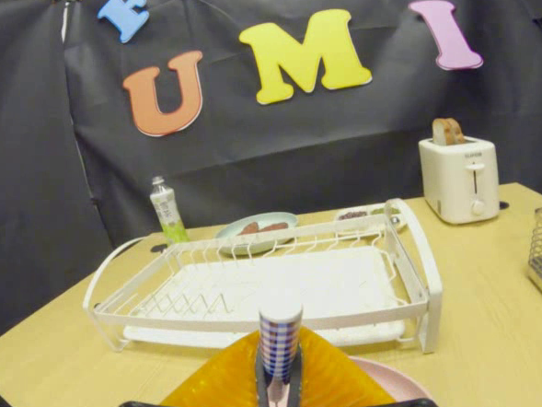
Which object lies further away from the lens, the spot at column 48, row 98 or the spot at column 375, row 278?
the spot at column 48, row 98
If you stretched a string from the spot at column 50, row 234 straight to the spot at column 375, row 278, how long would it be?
97.5 cm
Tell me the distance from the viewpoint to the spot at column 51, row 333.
36.1 cm
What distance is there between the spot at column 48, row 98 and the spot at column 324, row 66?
98.6 cm
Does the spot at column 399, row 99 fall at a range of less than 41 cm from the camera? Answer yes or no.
no
